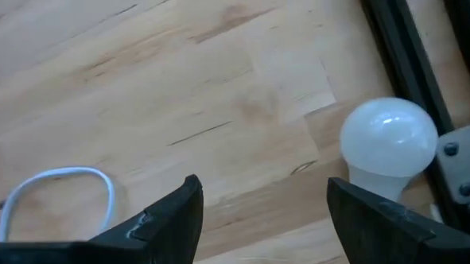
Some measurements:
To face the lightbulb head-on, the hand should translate 8.7 cm to the right and 0.2 cm up.
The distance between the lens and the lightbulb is 16.8 cm.
